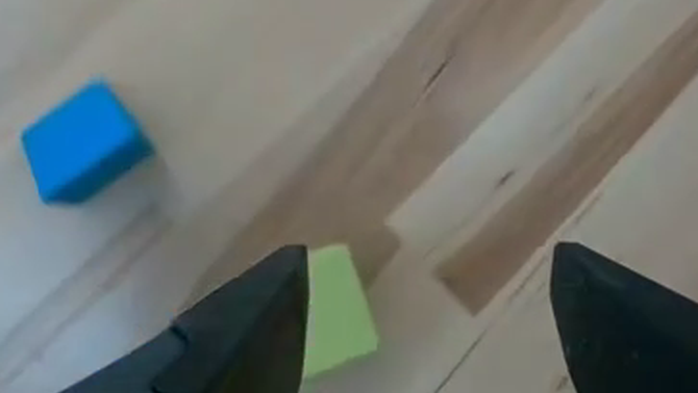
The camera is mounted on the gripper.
In the camera picture, the vertical way to aim at the green block at (335, 314) is down.
The horizontal and vertical correction to target the blue cube at (85, 141) is 0.093 m left and 0.003 m up.
With respect to the fingers, the green block at (335, 314) is located on the left.
The axial distance from the jaws to the blue cube at (85, 141) is 0.069 m.
